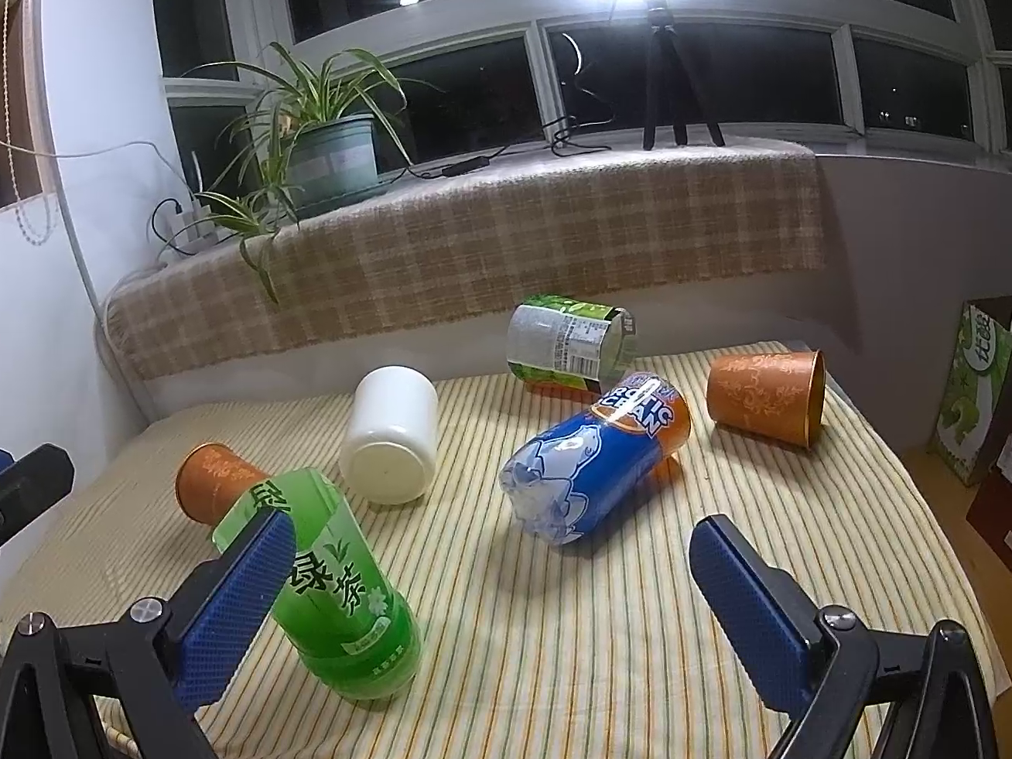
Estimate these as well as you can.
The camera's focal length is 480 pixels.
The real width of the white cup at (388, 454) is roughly 68 millimeters.
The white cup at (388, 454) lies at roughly 327 millimeters from the camera.
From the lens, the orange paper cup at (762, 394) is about 306 millimeters away.
